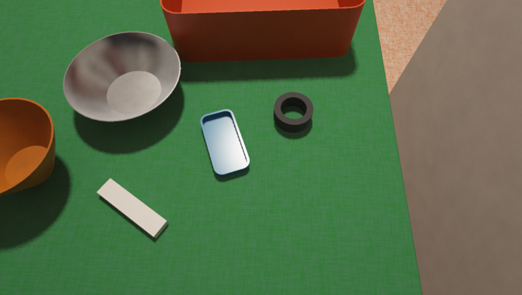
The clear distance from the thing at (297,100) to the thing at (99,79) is 4.7 in.
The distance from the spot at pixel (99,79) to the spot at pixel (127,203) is 7.0 in.
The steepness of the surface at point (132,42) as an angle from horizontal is 52°.
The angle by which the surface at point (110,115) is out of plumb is 46°.
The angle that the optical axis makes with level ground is 63°.
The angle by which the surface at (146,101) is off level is 0°.
